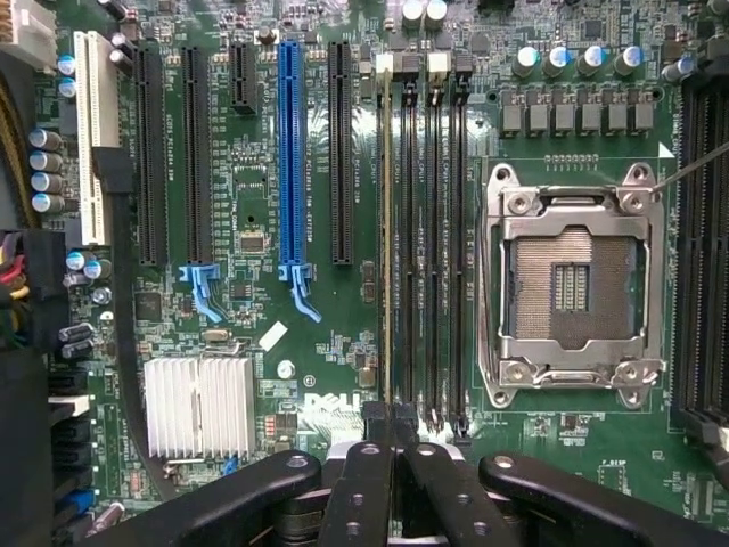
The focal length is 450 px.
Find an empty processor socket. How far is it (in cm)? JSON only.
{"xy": [575, 285], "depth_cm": 18.6}
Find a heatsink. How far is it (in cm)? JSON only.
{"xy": [201, 407], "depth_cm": 19.0}
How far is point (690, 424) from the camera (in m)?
0.179
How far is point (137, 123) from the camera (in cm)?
18.7
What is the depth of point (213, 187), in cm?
19.5
